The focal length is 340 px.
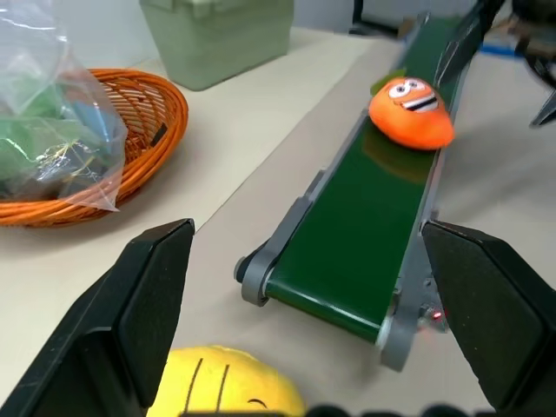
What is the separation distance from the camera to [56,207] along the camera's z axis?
0.295 meters

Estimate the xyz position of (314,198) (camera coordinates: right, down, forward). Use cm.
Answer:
(3.1, -1.0, 28.8)

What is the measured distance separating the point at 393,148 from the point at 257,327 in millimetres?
211

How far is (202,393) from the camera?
7.60 inches

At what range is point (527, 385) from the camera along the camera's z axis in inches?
2.49

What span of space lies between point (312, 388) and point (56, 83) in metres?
0.322

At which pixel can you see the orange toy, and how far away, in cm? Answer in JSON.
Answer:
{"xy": [410, 114], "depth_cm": 31.8}

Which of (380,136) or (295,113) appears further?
(295,113)

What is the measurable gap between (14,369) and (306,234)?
23.7 cm

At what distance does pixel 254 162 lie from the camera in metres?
0.430

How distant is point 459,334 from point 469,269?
18mm

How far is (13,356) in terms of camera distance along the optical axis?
0.846 feet

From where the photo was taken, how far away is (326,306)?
21.7 centimetres

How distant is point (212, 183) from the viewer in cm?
40.2

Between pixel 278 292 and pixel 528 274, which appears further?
pixel 278 292

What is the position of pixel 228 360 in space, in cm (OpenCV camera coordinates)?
(-3.0, 9.2, 20.9)

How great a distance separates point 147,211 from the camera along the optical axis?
367 millimetres

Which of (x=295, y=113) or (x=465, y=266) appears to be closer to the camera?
(x=465, y=266)
